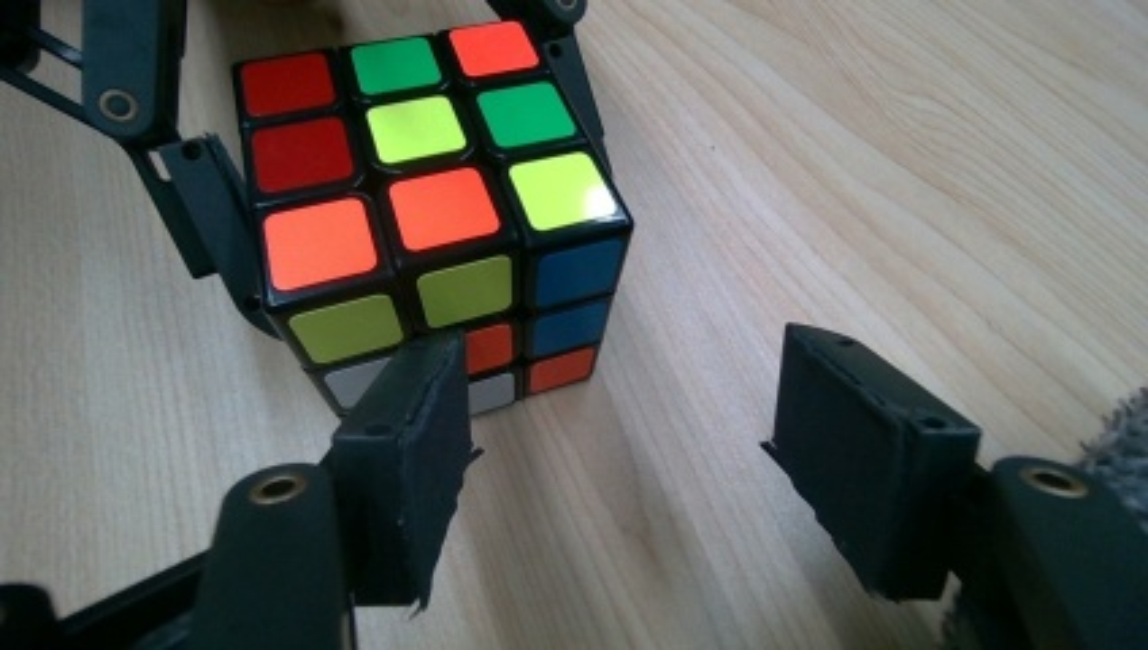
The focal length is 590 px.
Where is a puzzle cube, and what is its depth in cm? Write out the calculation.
Pixel: (439, 212)
Edges: (260, 252), (619, 195)
Span in pixels = √((619 - 260)² + (252 - 195)²) = 363 px
Real span ≈ 4.8 cm
Distance = focal length × real span / span in pixels = 590 × 4.8 / 363 = 7.8 cm
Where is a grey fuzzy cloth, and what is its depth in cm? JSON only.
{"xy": [1114, 461], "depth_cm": 8.8}
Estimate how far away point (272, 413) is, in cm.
13.1
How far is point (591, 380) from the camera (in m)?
0.142
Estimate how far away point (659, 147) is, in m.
0.183
